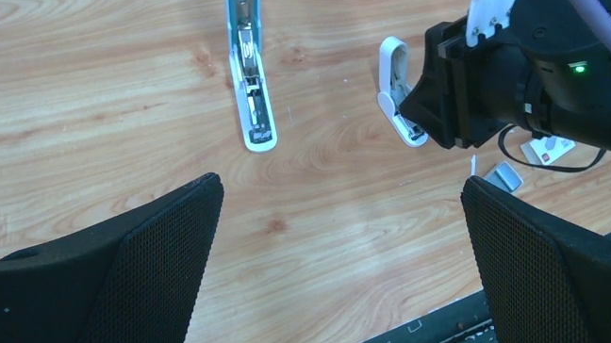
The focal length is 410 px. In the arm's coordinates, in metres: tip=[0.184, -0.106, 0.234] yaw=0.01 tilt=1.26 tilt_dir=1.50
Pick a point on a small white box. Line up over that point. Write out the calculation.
Small white box: pixel (545, 149)
Where the gripper would land: (282, 245)
Offset right in the picture ≈ 0.271 m
Offset up in the picture ≈ 0.108 m
Picture right, in the arm's axes = (cos(yaw), sin(yaw)) = (cos(0.01), sin(0.01)) = (1.000, 0.010)
Picture up, in the arm's axes = (-sin(yaw), cos(yaw)) = (-0.010, 1.000)
Move = offset right × picture right + offset up × picture up = 0.271 × (1.000, 0.010) + 0.108 × (-0.010, 1.000) = (0.270, 0.111) m
New position = tip + move = (0.184, -0.106) + (0.270, 0.111) = (0.454, 0.005) m
Distance to move = √(0.270² + 0.111²) = 0.292 m
Lined up before moving (within 0.02 m)? 0.292 ≥ 0.02, so no
